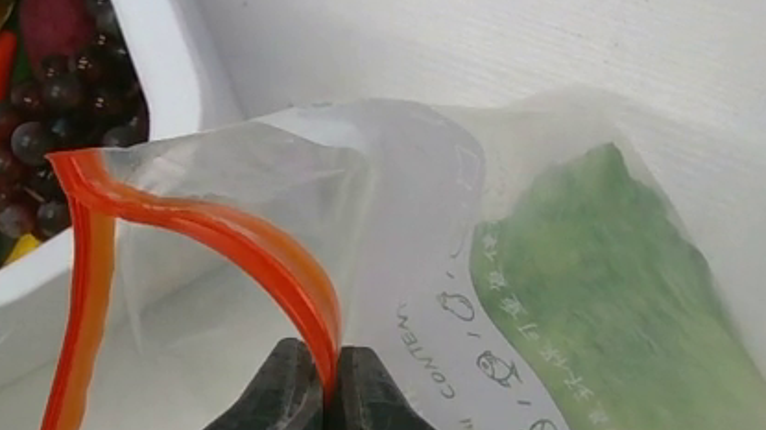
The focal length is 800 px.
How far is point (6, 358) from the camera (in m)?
0.38
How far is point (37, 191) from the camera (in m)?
0.38
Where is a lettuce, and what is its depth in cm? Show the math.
Location: (632, 318)
Edge pixels: (555, 401), (717, 294)
Apparent size = sqrt((717 - 555)^2 + (401 - 294)^2) = 194 px
Physical size: about 8.2 cm
Distance = focal length * physical size / apparent size = 800 * 8.2 / 194 = 33.8 cm
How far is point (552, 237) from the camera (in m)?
0.35
